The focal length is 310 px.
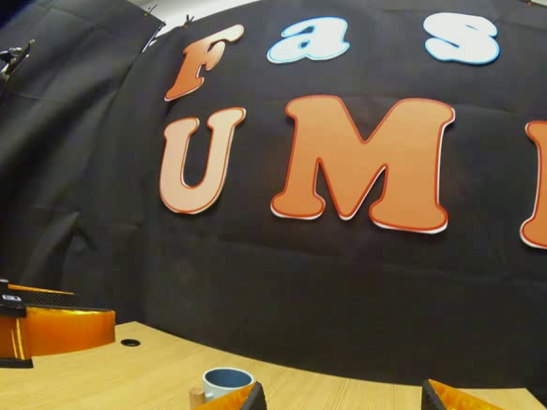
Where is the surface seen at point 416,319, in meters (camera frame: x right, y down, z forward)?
(0.274, 0.250, 0.497)

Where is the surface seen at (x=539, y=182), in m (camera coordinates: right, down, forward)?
(0.516, -0.083, 0.428)

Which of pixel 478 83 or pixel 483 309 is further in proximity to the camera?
pixel 478 83

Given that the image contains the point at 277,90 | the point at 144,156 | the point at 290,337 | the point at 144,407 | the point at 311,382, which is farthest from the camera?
the point at 144,156

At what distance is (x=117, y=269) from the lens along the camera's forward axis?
32.48 inches

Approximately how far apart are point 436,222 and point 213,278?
0.522 metres

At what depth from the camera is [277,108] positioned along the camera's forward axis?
27.79 inches

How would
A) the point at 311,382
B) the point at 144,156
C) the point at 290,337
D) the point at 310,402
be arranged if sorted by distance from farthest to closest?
the point at 144,156
the point at 290,337
the point at 311,382
the point at 310,402

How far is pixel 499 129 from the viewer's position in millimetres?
482

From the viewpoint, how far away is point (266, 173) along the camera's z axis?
0.683 metres

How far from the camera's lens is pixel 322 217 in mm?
611

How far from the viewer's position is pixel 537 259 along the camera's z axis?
1.337 feet

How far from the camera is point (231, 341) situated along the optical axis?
25.98 inches

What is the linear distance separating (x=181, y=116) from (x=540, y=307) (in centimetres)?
106.1

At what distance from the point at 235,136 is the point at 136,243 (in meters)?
0.441

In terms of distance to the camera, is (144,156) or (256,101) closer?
(256,101)

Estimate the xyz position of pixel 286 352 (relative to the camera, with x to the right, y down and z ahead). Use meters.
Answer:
(0.017, 0.369, 0.598)

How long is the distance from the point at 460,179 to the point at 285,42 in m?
0.637

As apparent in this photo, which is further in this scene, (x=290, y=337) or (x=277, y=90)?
(x=277, y=90)

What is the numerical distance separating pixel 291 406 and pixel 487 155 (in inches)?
25.38

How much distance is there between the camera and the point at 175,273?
2.468 feet

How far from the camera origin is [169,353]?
1.855 feet

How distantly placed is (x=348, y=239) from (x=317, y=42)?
0.608 meters
